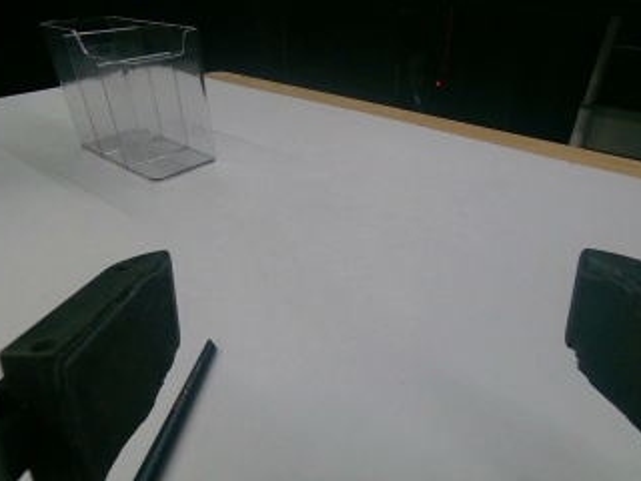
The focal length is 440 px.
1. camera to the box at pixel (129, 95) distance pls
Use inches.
About 11.8 inches.
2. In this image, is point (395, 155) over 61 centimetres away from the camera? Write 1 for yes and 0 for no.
0
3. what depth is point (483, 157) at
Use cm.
Around 36.8 centimetres.
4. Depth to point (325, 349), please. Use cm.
18.8 centimetres from the camera.
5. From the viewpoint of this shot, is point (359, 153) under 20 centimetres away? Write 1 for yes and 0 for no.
0
